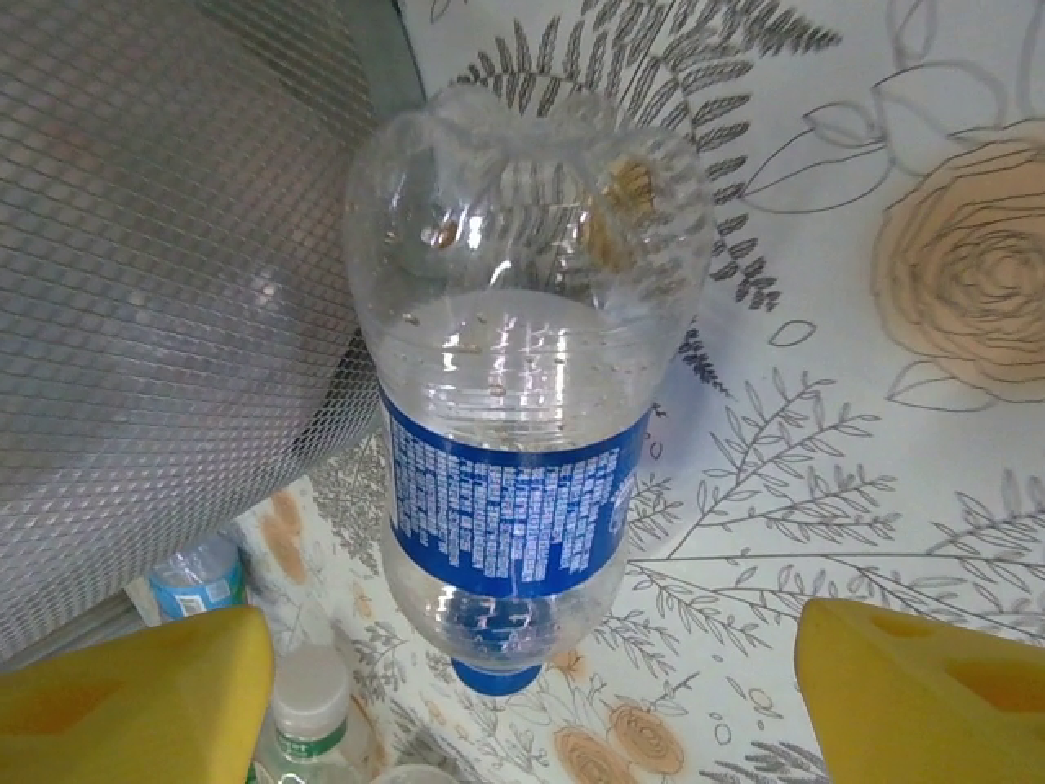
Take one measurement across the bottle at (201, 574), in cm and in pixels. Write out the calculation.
Physical size: about 5.7 cm
Opposite edges: (151, 586), (240, 566)
Apparent size = sqrt((240 - 151)^2 + (586 - 566)^2) = 91 px
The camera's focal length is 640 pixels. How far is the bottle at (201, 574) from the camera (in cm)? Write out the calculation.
Depth = focal length * physical size / apparent size = 640 * 5.7 / 91 = 40.1 cm
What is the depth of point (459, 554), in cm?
12.7
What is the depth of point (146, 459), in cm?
13.3
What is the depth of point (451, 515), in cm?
12.1
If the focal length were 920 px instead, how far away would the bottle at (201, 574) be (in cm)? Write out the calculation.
Depth = focal length * physical size / apparent size = 920 * 5.7 / 91 = 57.6 cm
